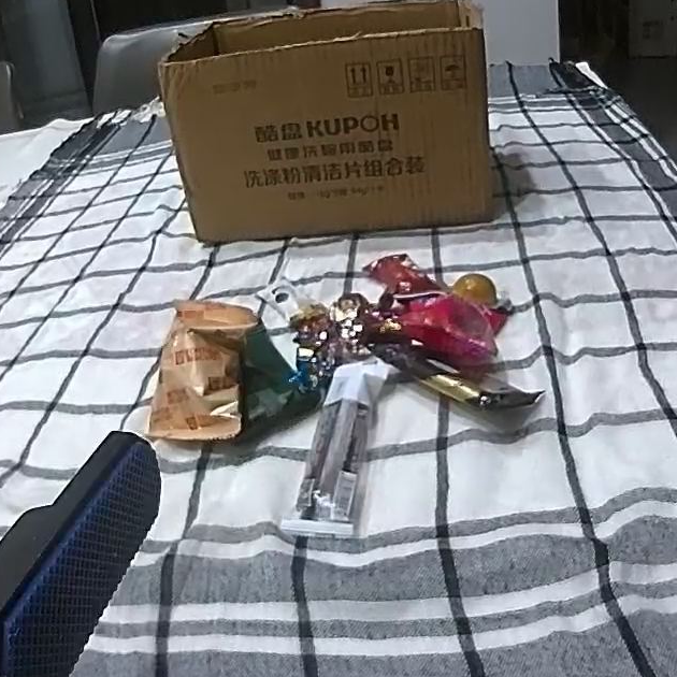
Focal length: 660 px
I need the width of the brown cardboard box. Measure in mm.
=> Something like 228 millimeters.
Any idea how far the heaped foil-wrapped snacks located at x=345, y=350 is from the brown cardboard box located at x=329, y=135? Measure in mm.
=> Just about 165 millimeters.
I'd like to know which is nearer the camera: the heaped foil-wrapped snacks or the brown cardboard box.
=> The heaped foil-wrapped snacks are nearer.
